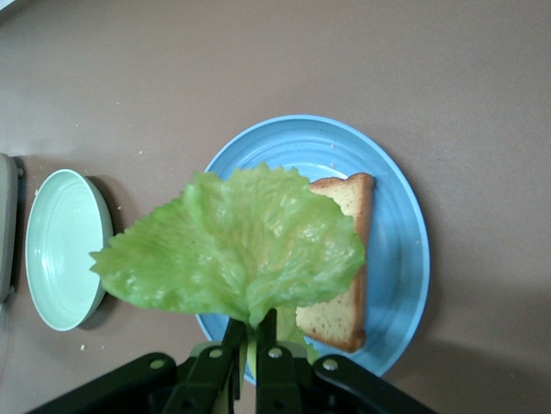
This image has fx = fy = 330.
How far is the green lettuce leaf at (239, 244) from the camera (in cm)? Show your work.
Real size ≈ 9.7 cm
Opposite edges: (112, 293), (338, 207)
Size in pixels = √((338 − 112)² + (293 − 207)²) = 242 px
Depth = focal length × real size ÷ size in pixels = 330 × 9.7 ÷ 242 = 13.2 cm
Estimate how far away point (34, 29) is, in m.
0.556
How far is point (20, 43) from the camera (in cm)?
58.4
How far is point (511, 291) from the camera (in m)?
0.190
